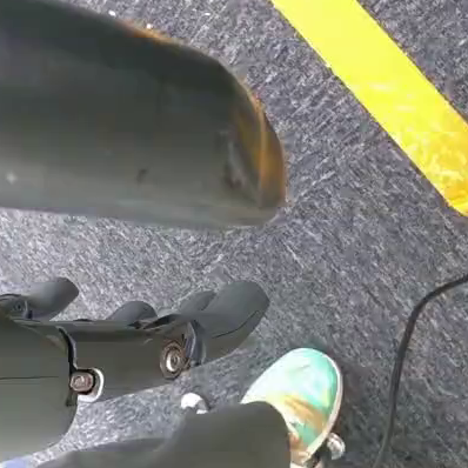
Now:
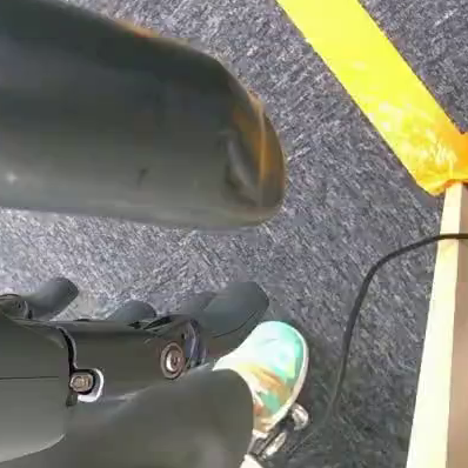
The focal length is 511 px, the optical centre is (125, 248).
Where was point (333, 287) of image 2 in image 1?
[365, 312]
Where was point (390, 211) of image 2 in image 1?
[422, 232]
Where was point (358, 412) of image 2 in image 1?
[397, 440]
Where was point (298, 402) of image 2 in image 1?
[333, 431]
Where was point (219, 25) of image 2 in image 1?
[236, 53]
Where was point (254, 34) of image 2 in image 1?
[272, 61]
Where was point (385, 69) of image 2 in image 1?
[409, 91]
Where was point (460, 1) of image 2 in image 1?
out of view
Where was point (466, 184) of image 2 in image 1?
out of view
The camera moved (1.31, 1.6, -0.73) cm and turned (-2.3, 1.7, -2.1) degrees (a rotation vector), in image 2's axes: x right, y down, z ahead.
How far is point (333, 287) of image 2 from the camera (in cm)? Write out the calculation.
Match in image 1: (365, 312)
Lens distortion: small
Without the rotation = (365, 312) rotated by (2.3, -1.7, 2.1) degrees = (344, 299)
Parallax in y = 299 - 287 = 12 px
Pixels from centre = 299 - 248 = 51 px
Depth = (focal length * move down - pixels from centre * move ahead) / parallax = (511 * 1.6 - 51 * (-0.73)) / 12 = (817.6 - (-37.23)) / 12 = 854.83 / 12 = 71.2 cm
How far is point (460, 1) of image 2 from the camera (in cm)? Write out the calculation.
Match in image 1: out of view, so can't triangulate
Depth ≈ 53.4 cm
